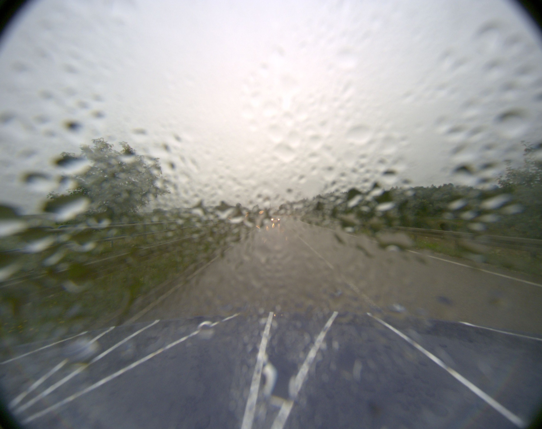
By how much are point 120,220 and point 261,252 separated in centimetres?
844

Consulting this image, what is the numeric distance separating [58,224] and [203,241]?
7.87 meters

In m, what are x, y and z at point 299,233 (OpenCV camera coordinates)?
(2.29, 1.42, 15.90)

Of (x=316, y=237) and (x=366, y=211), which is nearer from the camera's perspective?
(x=316, y=237)

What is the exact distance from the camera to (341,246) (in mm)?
9443

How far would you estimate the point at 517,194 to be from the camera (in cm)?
702

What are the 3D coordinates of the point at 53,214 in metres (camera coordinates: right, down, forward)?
(-11.22, -0.10, 9.76)

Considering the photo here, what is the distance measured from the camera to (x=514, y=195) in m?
7.20

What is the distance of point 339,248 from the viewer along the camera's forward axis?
8.73m

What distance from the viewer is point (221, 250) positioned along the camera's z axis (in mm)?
8895

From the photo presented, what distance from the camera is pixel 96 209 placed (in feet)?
35.6

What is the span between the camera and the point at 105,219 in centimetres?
1117

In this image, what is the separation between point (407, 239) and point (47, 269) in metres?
13.9

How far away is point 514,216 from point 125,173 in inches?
740

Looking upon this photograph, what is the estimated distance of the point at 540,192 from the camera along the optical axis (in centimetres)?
662

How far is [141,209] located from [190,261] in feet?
30.3

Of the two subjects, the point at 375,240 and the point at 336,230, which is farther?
the point at 336,230

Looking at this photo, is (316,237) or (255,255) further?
(316,237)

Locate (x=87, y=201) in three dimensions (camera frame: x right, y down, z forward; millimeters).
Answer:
(-9477, -792, 9799)

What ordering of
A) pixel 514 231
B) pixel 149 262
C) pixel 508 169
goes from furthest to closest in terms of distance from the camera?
pixel 508 169, pixel 514 231, pixel 149 262

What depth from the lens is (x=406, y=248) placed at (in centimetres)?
811

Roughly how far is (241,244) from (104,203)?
8.01m

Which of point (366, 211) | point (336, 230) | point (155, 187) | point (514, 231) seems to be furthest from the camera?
point (366, 211)
